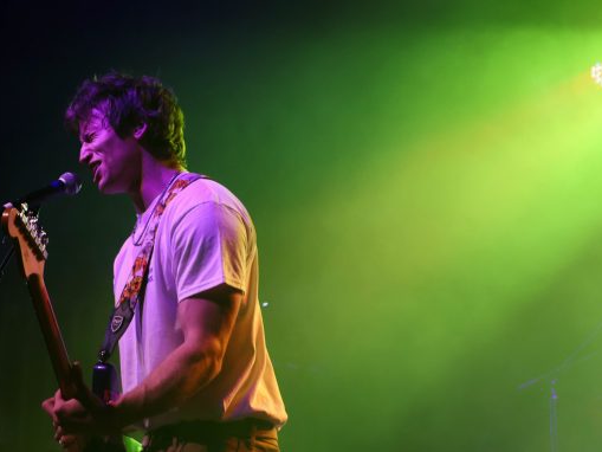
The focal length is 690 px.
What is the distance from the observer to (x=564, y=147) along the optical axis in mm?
6101

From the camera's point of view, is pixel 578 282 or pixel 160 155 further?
pixel 578 282

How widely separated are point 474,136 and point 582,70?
1105mm

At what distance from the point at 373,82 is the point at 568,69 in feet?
5.67

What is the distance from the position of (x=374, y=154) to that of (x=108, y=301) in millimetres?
2537

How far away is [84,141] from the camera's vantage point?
233 cm

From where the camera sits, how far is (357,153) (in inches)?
235

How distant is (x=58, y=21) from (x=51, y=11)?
9 centimetres

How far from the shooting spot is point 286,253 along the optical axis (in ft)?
18.7

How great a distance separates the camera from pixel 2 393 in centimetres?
478

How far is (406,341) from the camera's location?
5.71 metres

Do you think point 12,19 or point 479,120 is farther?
point 479,120

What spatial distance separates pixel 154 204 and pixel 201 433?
2.45ft

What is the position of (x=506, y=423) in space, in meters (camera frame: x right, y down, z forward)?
(1.64, 1.57, 5.52)

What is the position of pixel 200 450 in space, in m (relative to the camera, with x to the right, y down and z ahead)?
(-0.25, 0.55, 1.70)

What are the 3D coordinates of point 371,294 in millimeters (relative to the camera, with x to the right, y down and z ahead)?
(591, 567, 5764)

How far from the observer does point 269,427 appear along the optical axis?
1821 millimetres

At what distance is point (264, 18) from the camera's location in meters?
5.73

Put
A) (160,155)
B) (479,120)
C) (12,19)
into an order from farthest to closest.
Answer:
(479,120) > (12,19) > (160,155)

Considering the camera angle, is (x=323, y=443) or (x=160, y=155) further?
(x=323, y=443)

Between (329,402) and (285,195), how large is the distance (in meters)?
1.72

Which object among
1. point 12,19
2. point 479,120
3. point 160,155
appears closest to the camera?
point 160,155

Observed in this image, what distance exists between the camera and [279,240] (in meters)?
5.71
